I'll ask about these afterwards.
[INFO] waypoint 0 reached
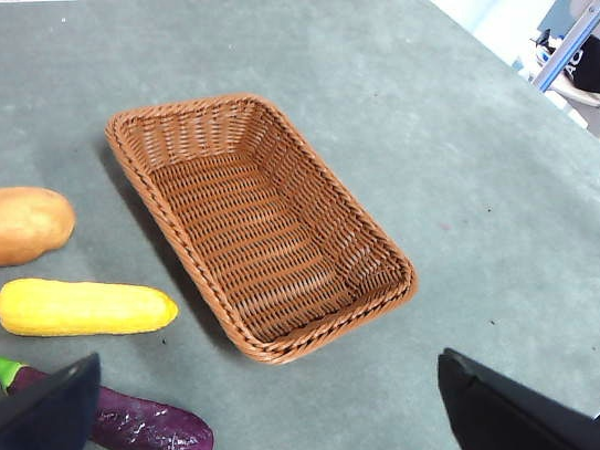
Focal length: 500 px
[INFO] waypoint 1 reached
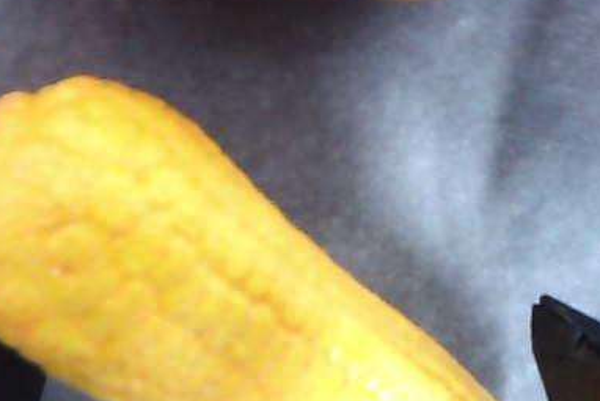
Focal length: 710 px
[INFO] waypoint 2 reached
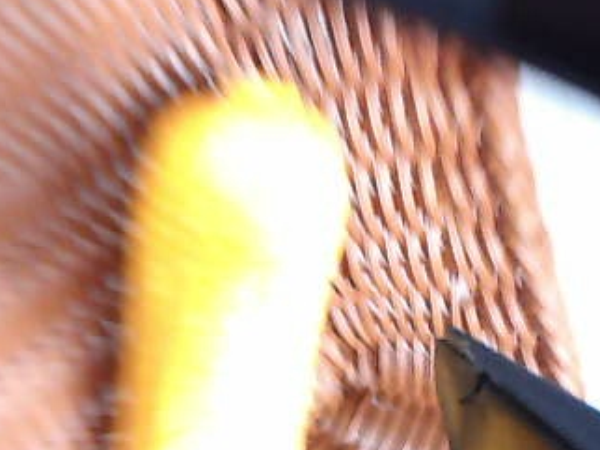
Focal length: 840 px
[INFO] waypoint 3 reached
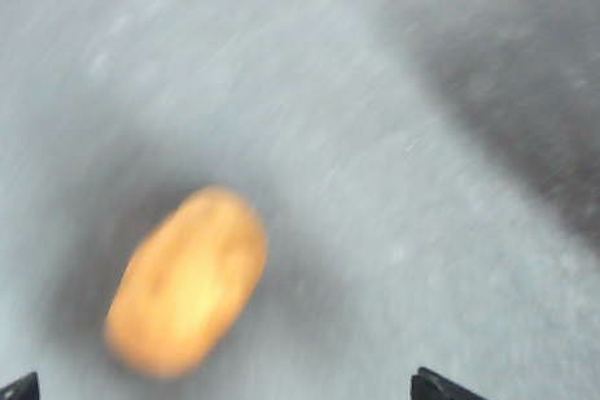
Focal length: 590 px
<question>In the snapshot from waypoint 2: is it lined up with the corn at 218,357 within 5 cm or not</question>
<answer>Yes.</answer>
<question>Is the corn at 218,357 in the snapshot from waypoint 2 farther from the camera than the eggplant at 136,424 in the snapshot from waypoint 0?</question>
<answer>No.</answer>
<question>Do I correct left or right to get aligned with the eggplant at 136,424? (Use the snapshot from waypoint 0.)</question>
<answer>Left.</answer>
